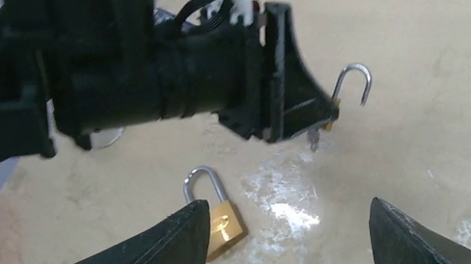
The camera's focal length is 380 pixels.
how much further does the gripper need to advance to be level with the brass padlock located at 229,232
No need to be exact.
5in

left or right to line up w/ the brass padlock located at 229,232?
left

